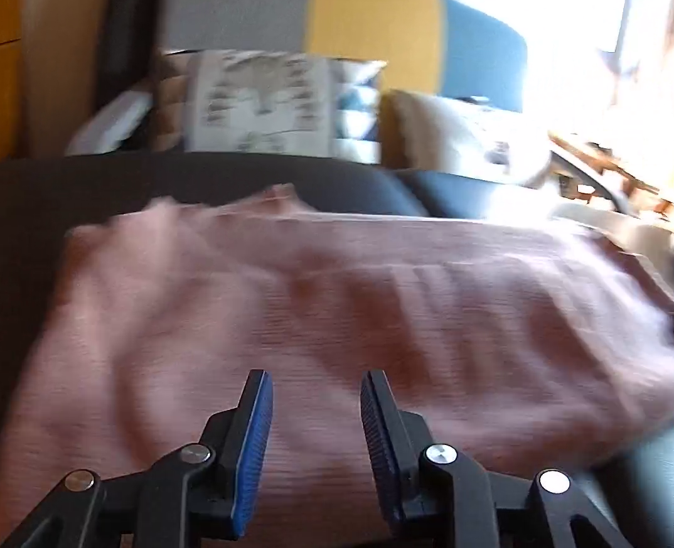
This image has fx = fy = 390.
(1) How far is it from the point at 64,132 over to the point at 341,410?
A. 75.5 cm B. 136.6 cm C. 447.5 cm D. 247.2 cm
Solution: B
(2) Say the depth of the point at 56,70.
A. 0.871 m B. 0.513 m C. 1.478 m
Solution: A
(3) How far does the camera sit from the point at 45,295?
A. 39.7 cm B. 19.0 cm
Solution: B
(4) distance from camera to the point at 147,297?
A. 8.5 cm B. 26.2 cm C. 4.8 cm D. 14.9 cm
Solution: D
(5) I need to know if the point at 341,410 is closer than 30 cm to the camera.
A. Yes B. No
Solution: A
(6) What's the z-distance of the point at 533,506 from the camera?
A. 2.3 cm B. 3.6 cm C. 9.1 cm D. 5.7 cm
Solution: D
